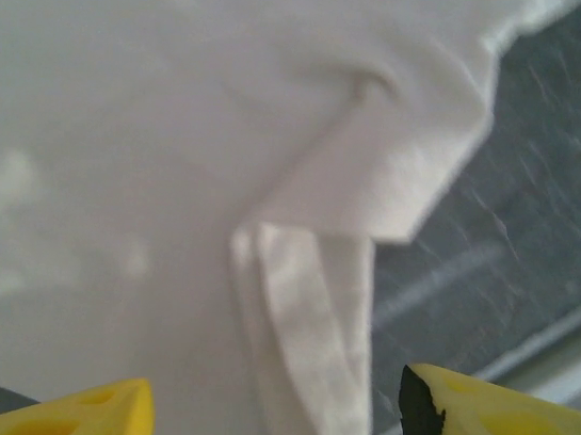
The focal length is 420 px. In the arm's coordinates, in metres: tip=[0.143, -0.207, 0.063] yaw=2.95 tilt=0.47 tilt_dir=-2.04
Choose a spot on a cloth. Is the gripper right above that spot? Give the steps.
Cloth: at (179, 157)
Spot straight below the gripper: (256, 332)
Offset right in the picture ≈ -0.025 m
Offset up in the picture ≈ 0.061 m
Picture right, in the arm's axes = (cos(yaw), sin(yaw)) = (cos(2.95), sin(2.95)) = (-0.982, 0.190)
Picture up, in the arm's axes = (-sin(yaw), cos(yaw)) = (-0.190, -0.982)
Move = offset right · picture right + offset up · picture up = -0.025 · (-0.982, 0.190) + 0.061 · (-0.190, -0.982) = (0.013, -0.065) m
New position = tip + move = (0.143, -0.207) + (0.013, -0.065) = (0.156, -0.272) m
Length of the move = √(0.013² + (-0.065)²) = 0.066 m
Lined up (within 0.02 m)? 0.066 ≥ 0.02, so no
